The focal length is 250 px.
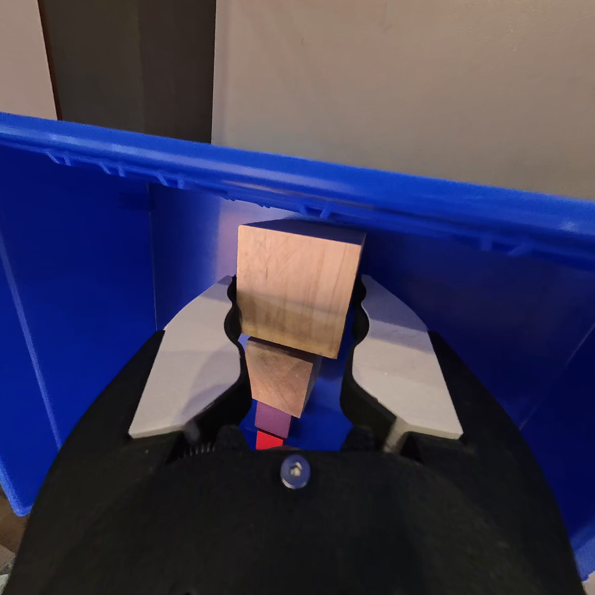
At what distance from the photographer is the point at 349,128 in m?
0.125

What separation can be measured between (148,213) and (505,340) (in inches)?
9.16

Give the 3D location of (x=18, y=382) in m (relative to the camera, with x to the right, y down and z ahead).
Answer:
(-0.147, 0.045, 0.132)

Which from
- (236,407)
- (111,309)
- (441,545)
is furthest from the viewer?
(111,309)

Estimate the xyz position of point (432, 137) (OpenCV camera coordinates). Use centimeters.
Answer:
(6.3, -7.5, 11.7)

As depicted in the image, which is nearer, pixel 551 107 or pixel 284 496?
pixel 284 496

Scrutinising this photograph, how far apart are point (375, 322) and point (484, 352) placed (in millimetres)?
92

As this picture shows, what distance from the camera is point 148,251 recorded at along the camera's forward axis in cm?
18.1

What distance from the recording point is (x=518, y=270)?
122 mm

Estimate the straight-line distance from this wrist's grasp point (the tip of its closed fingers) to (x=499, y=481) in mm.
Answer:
111

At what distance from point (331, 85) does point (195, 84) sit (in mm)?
77

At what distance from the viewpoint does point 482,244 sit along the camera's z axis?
0.060 metres

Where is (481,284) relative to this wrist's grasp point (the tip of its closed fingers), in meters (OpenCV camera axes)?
(0.095, 0.004, -0.014)

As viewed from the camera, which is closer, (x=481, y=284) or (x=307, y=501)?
(x=307, y=501)

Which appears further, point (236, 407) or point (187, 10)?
point (187, 10)

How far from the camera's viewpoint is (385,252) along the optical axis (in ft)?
0.450

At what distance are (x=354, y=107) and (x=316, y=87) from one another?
0.070 ft

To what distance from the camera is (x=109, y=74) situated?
0.495 feet

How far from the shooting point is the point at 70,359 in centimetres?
15.2

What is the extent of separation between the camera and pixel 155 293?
0.644ft

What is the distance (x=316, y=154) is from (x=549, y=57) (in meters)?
0.097

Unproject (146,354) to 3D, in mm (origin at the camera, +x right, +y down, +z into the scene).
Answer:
(-48, 18, 79)

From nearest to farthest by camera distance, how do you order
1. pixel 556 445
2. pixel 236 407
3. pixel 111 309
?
pixel 236 407
pixel 556 445
pixel 111 309

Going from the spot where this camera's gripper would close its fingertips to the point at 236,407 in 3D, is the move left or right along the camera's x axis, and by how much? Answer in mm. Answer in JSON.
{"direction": "left", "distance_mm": 17}

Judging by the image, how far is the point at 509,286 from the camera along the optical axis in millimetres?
126

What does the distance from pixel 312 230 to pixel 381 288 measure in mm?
40

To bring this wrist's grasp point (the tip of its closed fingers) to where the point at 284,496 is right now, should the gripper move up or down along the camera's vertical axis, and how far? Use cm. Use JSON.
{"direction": "down", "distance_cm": 4.7}
